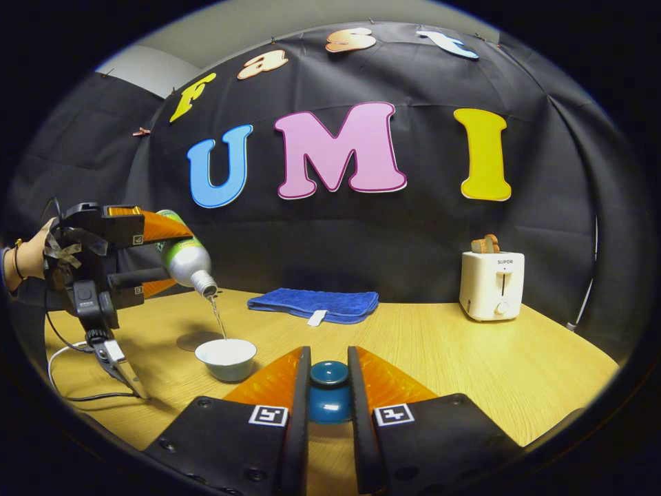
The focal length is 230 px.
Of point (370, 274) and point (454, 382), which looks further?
point (370, 274)

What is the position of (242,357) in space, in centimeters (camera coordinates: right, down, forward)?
(-11.0, 15.5, 22.9)

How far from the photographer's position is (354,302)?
0.56m

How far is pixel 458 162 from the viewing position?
45.1 cm

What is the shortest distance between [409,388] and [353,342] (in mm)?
313

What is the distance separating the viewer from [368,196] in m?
0.57

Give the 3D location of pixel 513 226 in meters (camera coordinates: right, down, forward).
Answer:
(0.482, -0.067, 0.430)

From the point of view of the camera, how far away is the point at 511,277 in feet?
1.01

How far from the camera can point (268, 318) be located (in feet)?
1.69

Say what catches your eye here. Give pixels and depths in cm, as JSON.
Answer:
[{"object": "teacup lid", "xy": [329, 403], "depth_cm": 8.4}, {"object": "worktop", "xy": [436, 344], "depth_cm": 31.2}]

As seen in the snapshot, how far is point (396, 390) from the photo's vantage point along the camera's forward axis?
3.12 inches

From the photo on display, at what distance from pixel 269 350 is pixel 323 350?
96 mm

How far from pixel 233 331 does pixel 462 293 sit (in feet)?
1.85

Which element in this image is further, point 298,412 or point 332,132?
point 332,132

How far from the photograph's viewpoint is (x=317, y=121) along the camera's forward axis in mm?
565

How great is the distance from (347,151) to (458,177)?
305 millimetres

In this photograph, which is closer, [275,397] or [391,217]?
[275,397]

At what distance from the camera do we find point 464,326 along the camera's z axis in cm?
35.7
